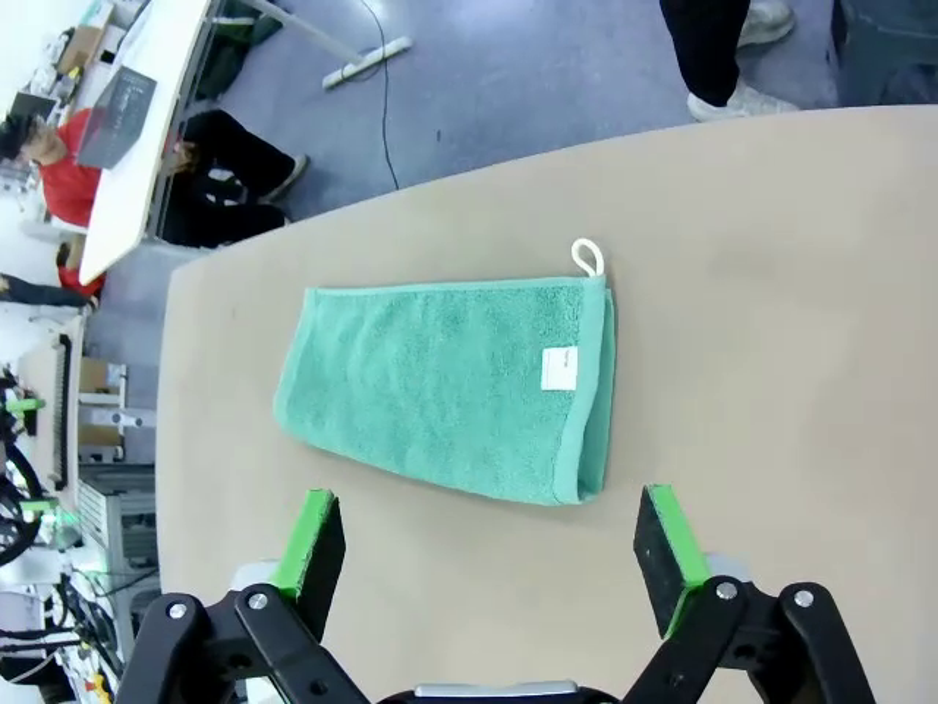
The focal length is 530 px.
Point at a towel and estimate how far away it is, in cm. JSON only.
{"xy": [456, 385], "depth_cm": 44.4}
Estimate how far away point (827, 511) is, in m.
0.276
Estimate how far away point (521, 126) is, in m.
1.526
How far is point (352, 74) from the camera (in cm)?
200.1
